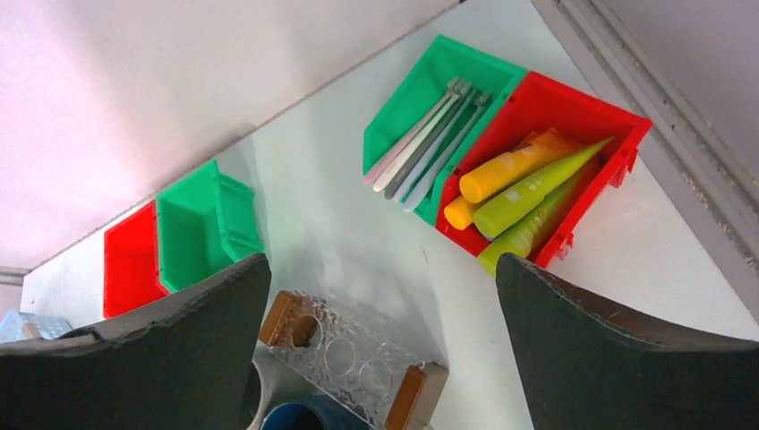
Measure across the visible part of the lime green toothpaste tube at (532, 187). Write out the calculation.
Physical size ≈ 12.5 cm
Opposite edges: (478, 229), (587, 147)
Apparent size = √((587 - 478)² + (229 - 147)²) = 136 px
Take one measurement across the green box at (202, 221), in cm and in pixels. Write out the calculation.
Physical size ≈ 14.1 cm
Opposite edges: (159, 243), (252, 198)
Apparent size = √((252 - 159)² + (243 - 198)²) = 103 px
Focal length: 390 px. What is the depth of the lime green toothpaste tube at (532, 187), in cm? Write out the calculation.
Distance from the camera = focal length × physical size / apparent size = 390 × 12.5 / 136 = 35.8 cm
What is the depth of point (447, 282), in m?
0.426
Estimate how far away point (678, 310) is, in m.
0.331
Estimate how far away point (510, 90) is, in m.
0.375
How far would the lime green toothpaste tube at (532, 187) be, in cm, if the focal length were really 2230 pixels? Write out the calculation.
Distance from the camera = focal length × physical size / apparent size = 2230 × 12.5 / 136 = 205.0 cm
